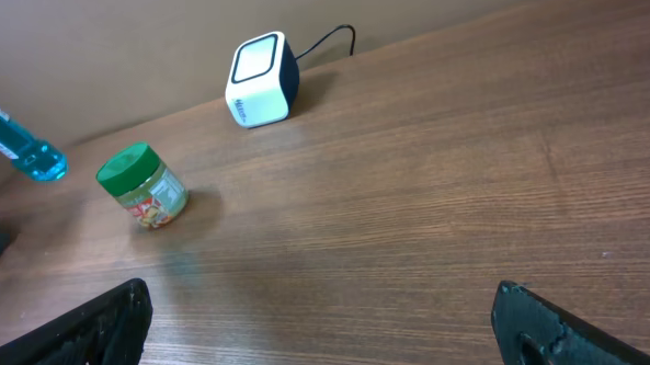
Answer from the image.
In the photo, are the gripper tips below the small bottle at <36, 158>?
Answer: yes
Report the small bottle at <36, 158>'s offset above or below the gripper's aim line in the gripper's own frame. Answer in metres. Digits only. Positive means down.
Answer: 0.071
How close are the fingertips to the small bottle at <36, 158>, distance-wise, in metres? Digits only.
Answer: 0.400
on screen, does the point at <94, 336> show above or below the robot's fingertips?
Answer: below
